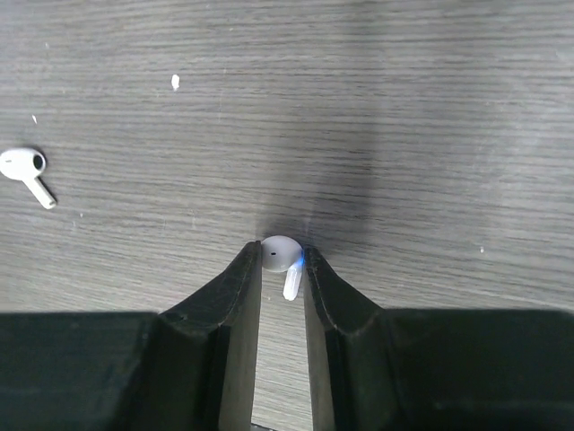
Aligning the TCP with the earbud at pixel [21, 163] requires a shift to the left.
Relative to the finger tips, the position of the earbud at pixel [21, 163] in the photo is higher.
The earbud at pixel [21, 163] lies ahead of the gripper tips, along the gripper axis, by 4.0 centimeters.
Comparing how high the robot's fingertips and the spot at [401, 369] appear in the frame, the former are higher.
